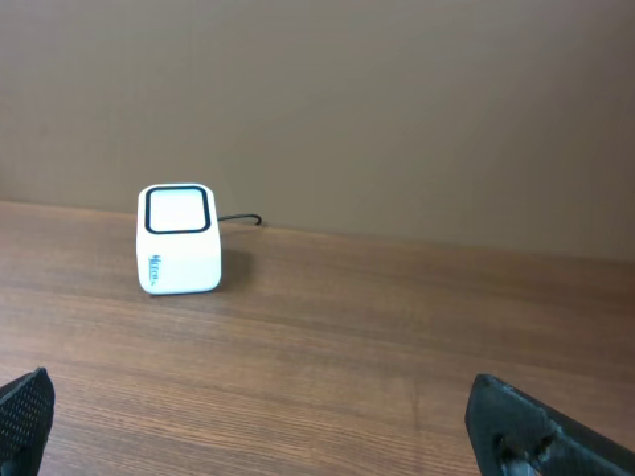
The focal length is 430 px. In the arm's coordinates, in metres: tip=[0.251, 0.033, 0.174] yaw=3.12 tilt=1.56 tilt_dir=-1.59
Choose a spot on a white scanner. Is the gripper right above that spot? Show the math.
White scanner: at (177, 238)
Where the gripper would land: below the picture
Error right in the picture ≈ -0.086 m
Error up in the picture ≈ 0.342 m
Picture right, in the arm's axes = (cos(yaw), sin(yaw)) = (cos(3.12), sin(3.12)) = (-1.000, 0.022)
Picture up, in the arm's axes = (-sin(yaw), cos(yaw)) = (-0.022, -1.000)
Move = error right * picture right + error up * picture up = -0.086 * (-1.000, 0.022) + 0.342 * (-0.022, -1.000) = (0.078, -0.344) m
Goal = tip + move = (0.251, 0.033) + (0.078, -0.344) = (0.329, -0.311) m
Distance to move = sqrt(0.078^2 + (-0.344)^2) = 0.353 m
Lined up (within 0.02 m)? 0.353 >= 0.02, so no
